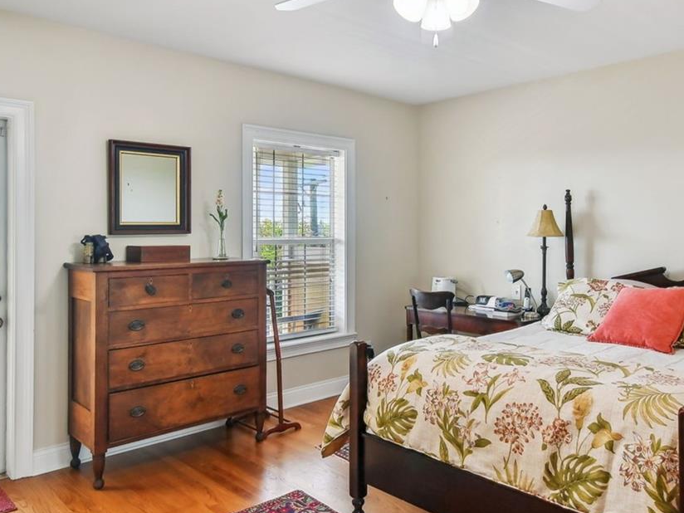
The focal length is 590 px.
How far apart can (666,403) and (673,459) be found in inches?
6.4

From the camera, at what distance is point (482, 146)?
467cm

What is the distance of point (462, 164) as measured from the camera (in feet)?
15.9

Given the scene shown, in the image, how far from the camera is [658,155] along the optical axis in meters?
3.58

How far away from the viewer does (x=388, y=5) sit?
2.86 metres

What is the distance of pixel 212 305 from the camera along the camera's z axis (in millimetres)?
3521

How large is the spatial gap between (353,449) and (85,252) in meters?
1.88

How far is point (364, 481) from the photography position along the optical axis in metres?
2.73

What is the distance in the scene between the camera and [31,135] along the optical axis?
3.29 metres

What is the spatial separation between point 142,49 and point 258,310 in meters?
1.72

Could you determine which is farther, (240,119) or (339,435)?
(240,119)

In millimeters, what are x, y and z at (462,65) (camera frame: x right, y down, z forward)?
(827, -1289, 3881)

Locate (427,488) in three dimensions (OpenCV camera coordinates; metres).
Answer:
(0.36, 0.95, 2.43)

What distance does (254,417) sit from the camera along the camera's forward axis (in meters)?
3.83

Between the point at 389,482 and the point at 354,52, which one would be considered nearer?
the point at 389,482

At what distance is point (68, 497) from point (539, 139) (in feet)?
12.0

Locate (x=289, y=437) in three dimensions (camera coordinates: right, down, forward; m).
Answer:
(-0.31, 1.13, 3.83)

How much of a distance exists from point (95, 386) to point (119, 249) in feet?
2.80

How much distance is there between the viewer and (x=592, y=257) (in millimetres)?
3959

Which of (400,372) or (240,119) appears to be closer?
(400,372)

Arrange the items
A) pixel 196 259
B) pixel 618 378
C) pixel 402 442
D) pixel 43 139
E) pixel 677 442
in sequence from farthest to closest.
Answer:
1. pixel 196 259
2. pixel 43 139
3. pixel 402 442
4. pixel 618 378
5. pixel 677 442

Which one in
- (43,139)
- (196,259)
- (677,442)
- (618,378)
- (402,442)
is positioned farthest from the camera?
(196,259)

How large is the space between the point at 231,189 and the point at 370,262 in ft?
4.51
